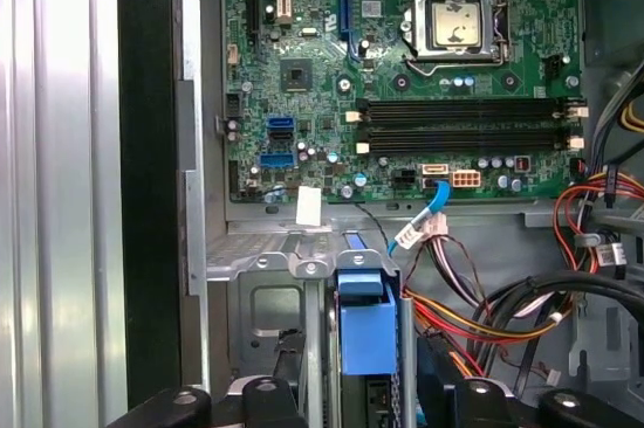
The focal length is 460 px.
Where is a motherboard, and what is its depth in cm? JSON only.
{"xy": [403, 38], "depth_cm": 31.7}
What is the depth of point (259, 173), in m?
0.313
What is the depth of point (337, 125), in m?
0.316
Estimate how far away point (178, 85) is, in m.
0.162
